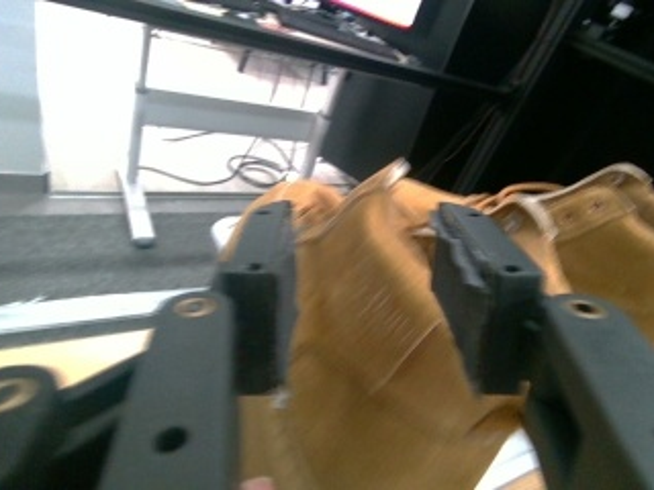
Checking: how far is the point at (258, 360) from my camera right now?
86 millimetres
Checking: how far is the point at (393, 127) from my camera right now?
1802 millimetres
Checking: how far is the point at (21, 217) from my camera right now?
1384 millimetres
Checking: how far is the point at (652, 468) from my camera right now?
46 millimetres
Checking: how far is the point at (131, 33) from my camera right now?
1534 millimetres
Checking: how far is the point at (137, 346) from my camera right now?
444 millimetres
